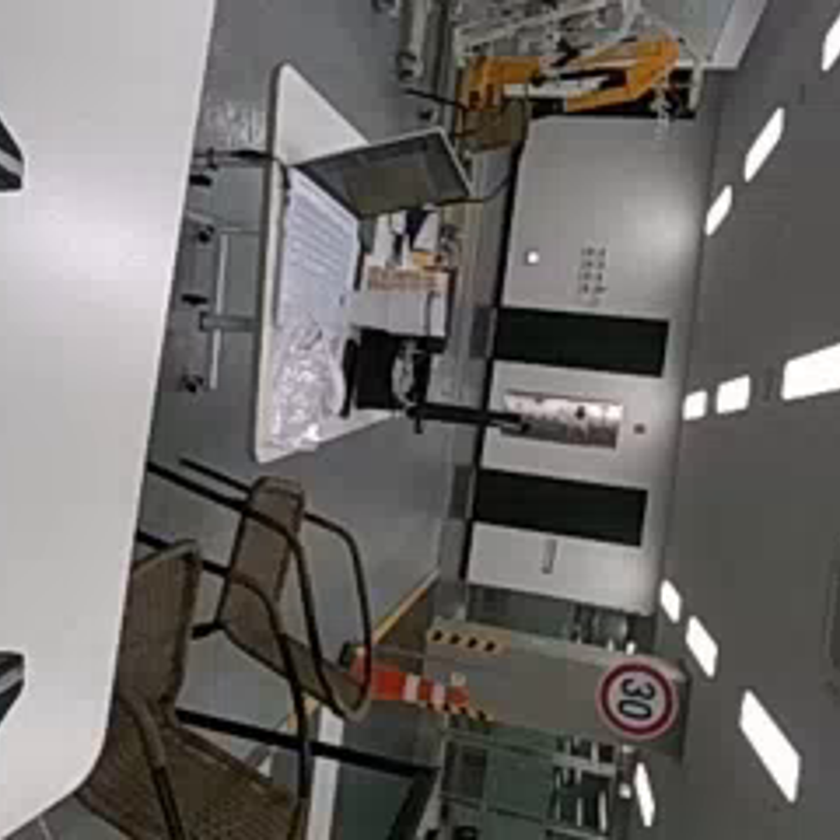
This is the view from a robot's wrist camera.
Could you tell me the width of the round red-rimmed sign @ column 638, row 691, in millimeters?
The round red-rimmed sign @ column 638, row 691: about 436 mm.
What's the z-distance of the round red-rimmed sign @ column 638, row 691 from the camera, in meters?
Roughly 4.461 m from the viewpoint.
